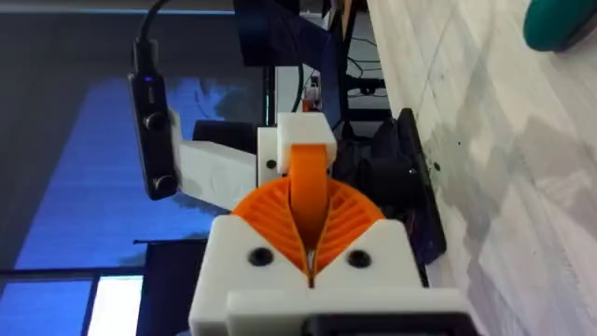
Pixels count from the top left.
camera depth of pixel (123, 219)	2.2 metres
farther from lens, pixel (52, 245) or pixel (427, 162)	pixel (52, 245)
range to pixel (0, 66)	2.6 metres
